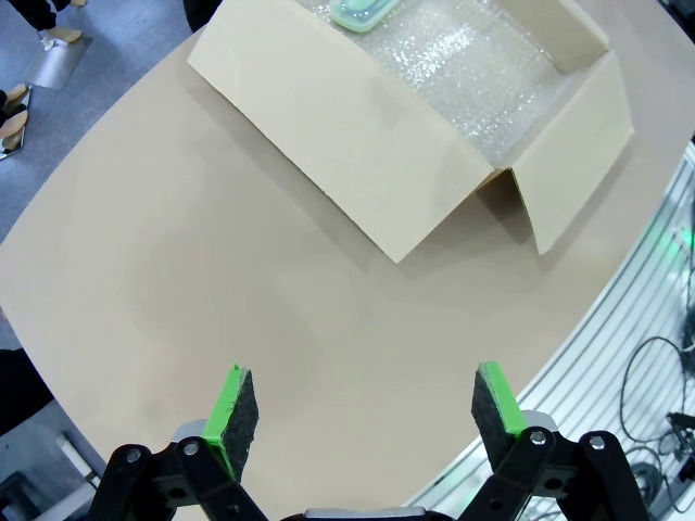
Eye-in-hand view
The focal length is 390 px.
Operator: How far away from the viewer does pixel (519, 267) sit? Measure in cm. Use a full sentence.
Robot: The camera's distance to pixel (519, 267) comes out to 41.0 cm.
Operator: What depth would a depth sensor at the camera report for pixel (592, 102)? Measure in cm. Use a full sentence.
Robot: Seen from the camera, pixel (592, 102) lies at a depth of 33.1 cm.
Operator: Checking: how far is pixel (262, 119) from my camera right now? Measure in cm. Use a full sentence.
Robot: Measured from the camera, pixel (262, 119) is 38.0 cm away.
Operator: I'd like the distance from the camera to pixel (192, 213). Measure in cm. Use a full sentence.
Robot: Pixel (192, 213) has a depth from the camera of 40.6 cm.
Operator: depth of pixel (76, 354)
Measure in cm. Use a full sentence.
Robot: In this image, the depth of pixel (76, 354) is roughly 38.9 cm.
